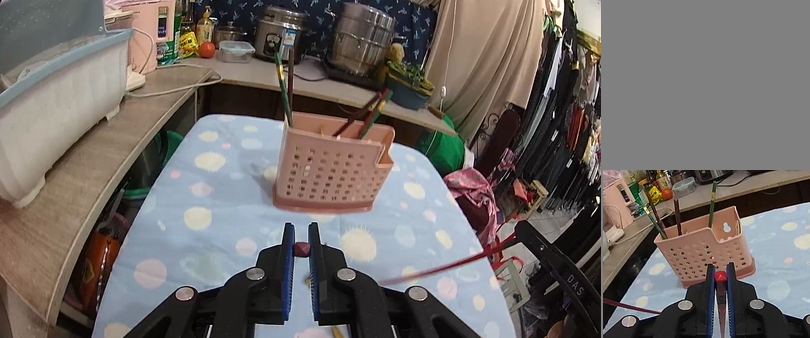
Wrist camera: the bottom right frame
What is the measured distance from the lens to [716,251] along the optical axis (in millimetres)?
370

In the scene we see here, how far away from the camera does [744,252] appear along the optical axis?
14.75 inches

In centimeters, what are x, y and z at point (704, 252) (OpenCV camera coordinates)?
(-0.4, -0.2, 37.5)

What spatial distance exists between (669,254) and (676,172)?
1063 millimetres

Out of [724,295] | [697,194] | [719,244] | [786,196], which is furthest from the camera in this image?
[697,194]

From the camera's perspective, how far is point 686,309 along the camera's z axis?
0.080 meters

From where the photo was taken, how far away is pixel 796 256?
0.376 meters

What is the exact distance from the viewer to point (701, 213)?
38.22 inches

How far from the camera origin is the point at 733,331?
0.238 ft

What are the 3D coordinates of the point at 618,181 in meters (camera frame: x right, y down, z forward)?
(-0.470, -0.359, 0.821)

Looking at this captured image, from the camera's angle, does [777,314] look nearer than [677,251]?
Yes

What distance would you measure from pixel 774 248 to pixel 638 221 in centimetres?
71.3

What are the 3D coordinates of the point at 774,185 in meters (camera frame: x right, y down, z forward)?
(0.295, -0.291, 0.712)

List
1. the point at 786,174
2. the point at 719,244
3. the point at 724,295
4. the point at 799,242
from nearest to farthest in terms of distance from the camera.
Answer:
the point at 724,295
the point at 719,244
the point at 799,242
the point at 786,174

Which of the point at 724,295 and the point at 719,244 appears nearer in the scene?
the point at 724,295

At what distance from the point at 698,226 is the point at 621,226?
2.125 ft

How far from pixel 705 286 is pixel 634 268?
2.591ft

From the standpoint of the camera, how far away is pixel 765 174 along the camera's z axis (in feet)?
2.802

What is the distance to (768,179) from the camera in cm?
76.8

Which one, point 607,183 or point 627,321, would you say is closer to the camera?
point 627,321

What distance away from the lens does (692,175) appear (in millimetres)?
1242

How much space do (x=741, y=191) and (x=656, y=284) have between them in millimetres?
544

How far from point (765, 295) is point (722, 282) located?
255 mm
